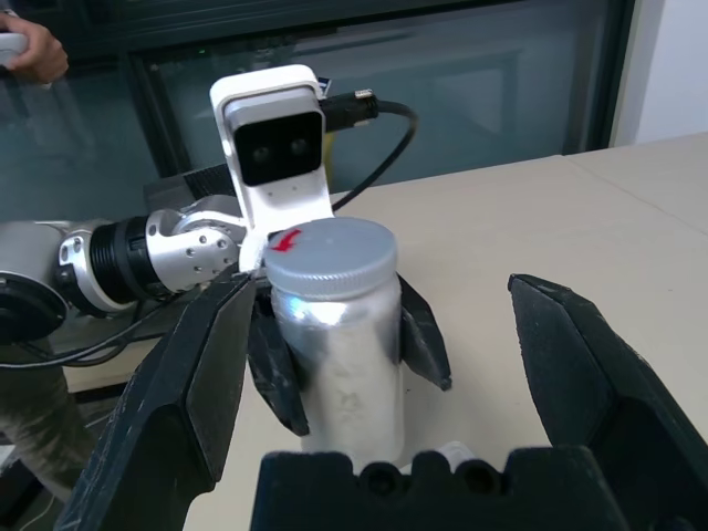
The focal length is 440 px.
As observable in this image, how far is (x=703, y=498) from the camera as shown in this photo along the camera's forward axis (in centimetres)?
6.2

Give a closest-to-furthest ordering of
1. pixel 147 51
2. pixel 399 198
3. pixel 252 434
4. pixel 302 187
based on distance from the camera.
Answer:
pixel 302 187 < pixel 252 434 < pixel 399 198 < pixel 147 51

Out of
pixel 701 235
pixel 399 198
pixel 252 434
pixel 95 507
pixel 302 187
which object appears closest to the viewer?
pixel 95 507

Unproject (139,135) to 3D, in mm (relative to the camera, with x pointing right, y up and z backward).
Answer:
(-559, 348, -1183)

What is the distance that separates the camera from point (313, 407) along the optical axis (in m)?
0.186

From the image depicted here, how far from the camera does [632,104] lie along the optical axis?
54.86 inches

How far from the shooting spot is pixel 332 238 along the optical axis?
17.6cm

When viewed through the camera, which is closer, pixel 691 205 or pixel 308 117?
pixel 308 117

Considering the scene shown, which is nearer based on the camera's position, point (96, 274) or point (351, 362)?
point (351, 362)

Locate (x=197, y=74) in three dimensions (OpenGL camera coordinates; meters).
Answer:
(-0.385, 0.492, -1.133)

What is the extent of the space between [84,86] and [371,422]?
1259mm

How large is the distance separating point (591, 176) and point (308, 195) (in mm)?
632

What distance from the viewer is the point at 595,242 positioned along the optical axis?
0.520m

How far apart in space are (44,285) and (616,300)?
0.485 meters

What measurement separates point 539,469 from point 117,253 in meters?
0.283

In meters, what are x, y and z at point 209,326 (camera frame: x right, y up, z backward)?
(-0.029, -0.014, -0.094)

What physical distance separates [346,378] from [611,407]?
0.357 feet

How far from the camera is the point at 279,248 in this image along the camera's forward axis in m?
0.172

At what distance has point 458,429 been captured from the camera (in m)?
0.322

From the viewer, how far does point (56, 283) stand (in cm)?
28.9

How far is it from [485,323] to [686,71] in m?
1.396

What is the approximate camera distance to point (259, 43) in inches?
44.17

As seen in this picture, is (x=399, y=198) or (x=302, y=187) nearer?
(x=302, y=187)
